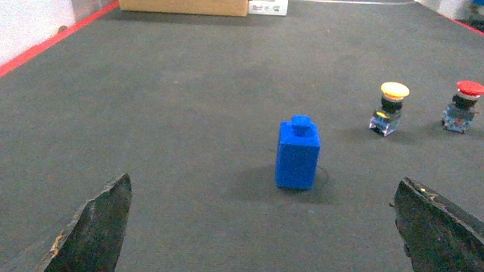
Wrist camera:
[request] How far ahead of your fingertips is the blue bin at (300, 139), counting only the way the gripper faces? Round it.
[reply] 24 cm
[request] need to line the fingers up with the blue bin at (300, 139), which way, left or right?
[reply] right
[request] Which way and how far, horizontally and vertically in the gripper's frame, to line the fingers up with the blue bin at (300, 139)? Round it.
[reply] right: 7 cm, down: 14 cm
